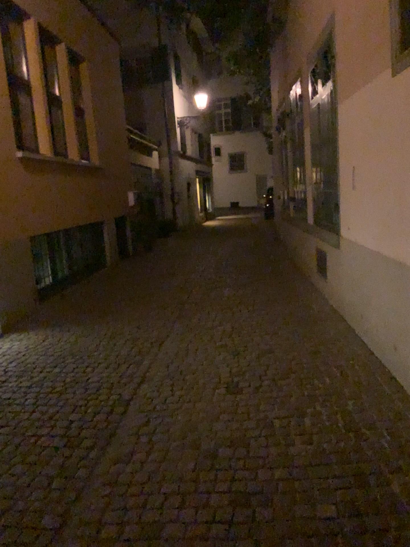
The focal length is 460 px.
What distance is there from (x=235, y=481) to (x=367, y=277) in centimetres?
213

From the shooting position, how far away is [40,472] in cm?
262

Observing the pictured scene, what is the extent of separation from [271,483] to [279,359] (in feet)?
5.47

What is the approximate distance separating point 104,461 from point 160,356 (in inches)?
64.4

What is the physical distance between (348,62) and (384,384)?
267 cm

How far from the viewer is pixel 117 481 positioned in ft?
8.17

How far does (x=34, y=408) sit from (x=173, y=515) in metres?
1.64

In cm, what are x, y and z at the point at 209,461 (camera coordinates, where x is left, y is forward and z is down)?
(-3, 257, 108)

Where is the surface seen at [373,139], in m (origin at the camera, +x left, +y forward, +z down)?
(-1.23, 3.35, -0.93)

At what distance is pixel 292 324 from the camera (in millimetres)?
4816

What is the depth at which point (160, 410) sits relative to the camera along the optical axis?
3.24 m

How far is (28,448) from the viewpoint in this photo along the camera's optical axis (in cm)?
287

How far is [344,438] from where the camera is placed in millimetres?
2656

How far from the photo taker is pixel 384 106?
3150 mm

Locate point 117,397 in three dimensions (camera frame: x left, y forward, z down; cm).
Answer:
(66, 349, 98)

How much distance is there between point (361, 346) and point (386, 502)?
2031 millimetres

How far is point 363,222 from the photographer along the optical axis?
147 inches

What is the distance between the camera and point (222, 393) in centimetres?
342
